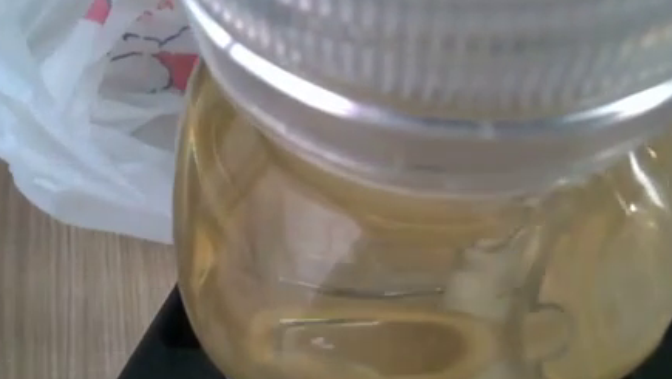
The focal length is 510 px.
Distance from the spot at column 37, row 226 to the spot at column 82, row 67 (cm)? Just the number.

9.8

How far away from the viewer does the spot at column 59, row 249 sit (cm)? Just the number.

29.3

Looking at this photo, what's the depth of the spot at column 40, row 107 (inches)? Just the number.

8.2

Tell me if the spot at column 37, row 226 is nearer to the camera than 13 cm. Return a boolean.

False

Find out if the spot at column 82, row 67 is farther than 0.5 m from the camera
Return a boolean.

False

